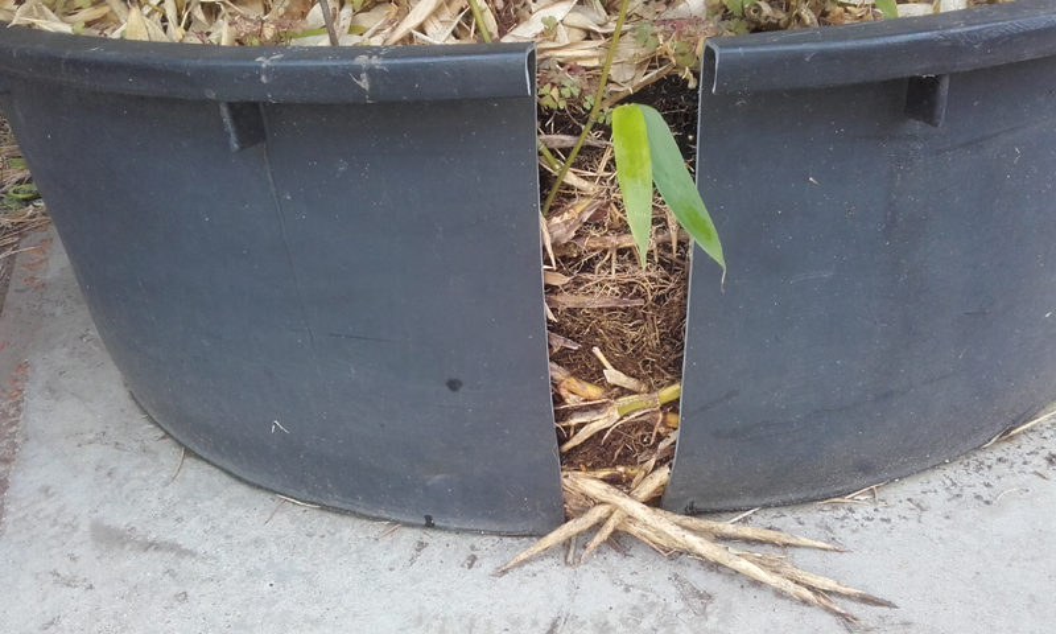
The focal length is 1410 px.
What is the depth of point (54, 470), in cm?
151.5
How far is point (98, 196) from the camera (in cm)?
128.2
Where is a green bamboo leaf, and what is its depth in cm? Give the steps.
Pixel: (679, 185)
Opposite edges: (639, 105), (724, 278)
Size in pixels = sqrt((724 - 639)^2 + (278 - 105)^2) = 193 px
True size ≈ 14.5 cm
Distance from the camera = focal length * true size / size in pixels = 1410 * 14.5 / 193 = 105.9 cm
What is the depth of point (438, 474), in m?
1.347
